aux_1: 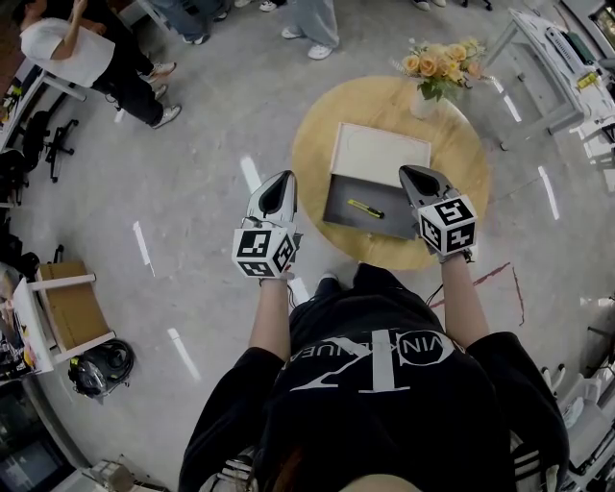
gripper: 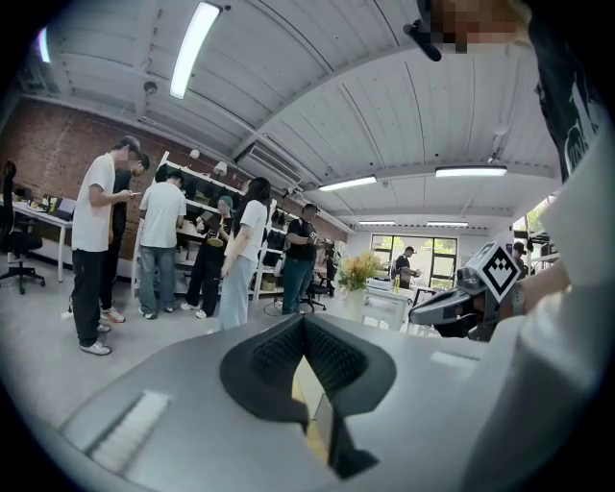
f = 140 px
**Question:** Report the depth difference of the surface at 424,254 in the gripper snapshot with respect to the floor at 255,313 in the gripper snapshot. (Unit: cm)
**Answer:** Approx. 273 cm.

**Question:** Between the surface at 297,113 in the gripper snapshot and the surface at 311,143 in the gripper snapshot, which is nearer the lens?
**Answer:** The surface at 297,113 in the gripper snapshot.

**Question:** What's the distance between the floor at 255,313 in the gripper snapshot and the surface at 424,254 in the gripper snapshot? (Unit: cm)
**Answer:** Approx. 636 cm.

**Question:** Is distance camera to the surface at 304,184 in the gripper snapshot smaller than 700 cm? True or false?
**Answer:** True.

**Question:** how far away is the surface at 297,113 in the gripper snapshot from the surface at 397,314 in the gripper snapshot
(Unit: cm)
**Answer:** Approx. 281 cm.

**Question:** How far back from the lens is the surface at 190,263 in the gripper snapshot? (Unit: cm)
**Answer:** Approx. 183 cm.

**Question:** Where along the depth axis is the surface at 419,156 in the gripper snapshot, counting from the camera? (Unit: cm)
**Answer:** Approx. 198 cm.

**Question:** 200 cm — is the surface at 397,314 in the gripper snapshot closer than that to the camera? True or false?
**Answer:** True.

